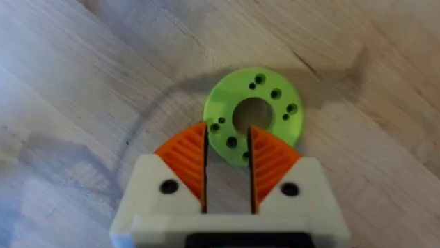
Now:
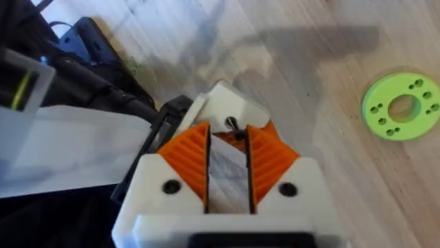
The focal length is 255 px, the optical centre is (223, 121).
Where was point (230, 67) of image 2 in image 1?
[5, 139]
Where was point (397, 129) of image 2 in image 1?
hidden
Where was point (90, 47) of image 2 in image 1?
out of view
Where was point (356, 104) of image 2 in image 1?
hidden
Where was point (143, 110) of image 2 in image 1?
out of view
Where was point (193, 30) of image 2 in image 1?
out of view
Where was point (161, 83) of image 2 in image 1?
out of view
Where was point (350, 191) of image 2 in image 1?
out of view
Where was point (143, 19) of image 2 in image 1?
out of view
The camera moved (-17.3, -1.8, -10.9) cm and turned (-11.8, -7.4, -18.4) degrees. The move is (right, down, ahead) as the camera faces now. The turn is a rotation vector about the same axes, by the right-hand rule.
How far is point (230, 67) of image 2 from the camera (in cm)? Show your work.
Match in image 1: (5, 139)
Lens distortion: small
Without the rotation = (5, 139) rotated by (11.8, 7.4, 18.4) degrees = (63, 27)
Disparity in x = 63 - 230 = -167 px
Pixels from centre = 63 - 223 = -160 px
Depth = (focal length * move right - pixels from centre * move ahead) / disparity = (255 * (-17.3) - (-160) * (-10.9)) / (-167) = (-4411.5 - 1744) / (-167) = -6155.5 / (-167) = 36.9 cm
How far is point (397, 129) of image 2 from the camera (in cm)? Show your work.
Match in image 1: hidden, so can't triangulate
Estimated depth ≈ 33.5 cm
